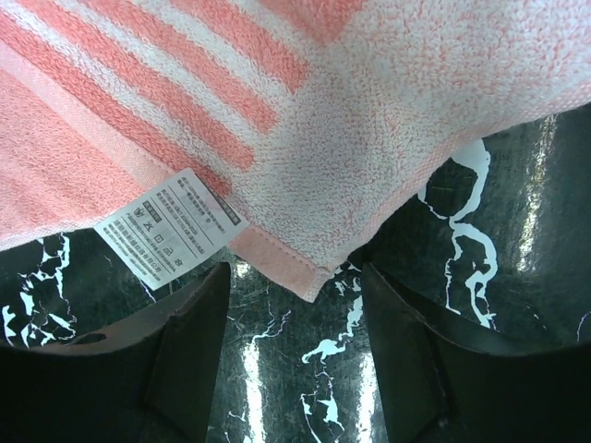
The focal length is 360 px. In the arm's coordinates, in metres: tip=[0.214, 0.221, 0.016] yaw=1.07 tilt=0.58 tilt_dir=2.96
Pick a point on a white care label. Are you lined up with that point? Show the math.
White care label: at (179, 223)
Spot straight below the gripper: (294, 272)
Error right in the picture ≈ -0.040 m
Error up in the picture ≈ 0.024 m
Picture right, in the arm's axes = (cos(yaw), sin(yaw)) = (cos(1.07), sin(1.07)) = (0.480, 0.877)
Picture up, in the arm's axes = (-sin(yaw), cos(yaw)) = (-0.877, 0.480)
Move = error right · picture right + error up · picture up = -0.040 · (0.480, 0.877) + 0.024 · (-0.877, 0.480) = (-0.040, -0.024) m
New position = tip + move = (0.214, 0.221) + (-0.040, -0.024) = (0.174, 0.197) m
Length of the move = √((-0.040)² + (-0.024)²) = 0.047 m
Lined up (within 0.02 m)? 0.047 ≥ 0.02, so no
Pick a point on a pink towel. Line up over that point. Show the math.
Pink towel: at (312, 110)
Spot straight below the gripper: (294, 272)
Error right in the picture ≈ 0.008 m
Error up in the picture ≈ 0.064 m
Picture right, in the arm's axes = (cos(yaw), sin(yaw)) = (cos(1.07), sin(1.07)) = (0.480, 0.877)
Picture up, in the arm's axes = (-sin(yaw), cos(yaw)) = (-0.877, 0.480)
Move = error right · picture right + error up · picture up = 0.008 · (0.480, 0.877) + 0.064 · (-0.877, 0.480) = (-0.052, 0.038) m
New position = tip + move = (0.214, 0.221) + (-0.052, 0.038) = (0.162, 0.259) m
Length of the move = √((-0.052)² + 0.038²) = 0.064 m
Lined up to begin with (within 0.02 m)? 0.064 ≥ 0.02, so no
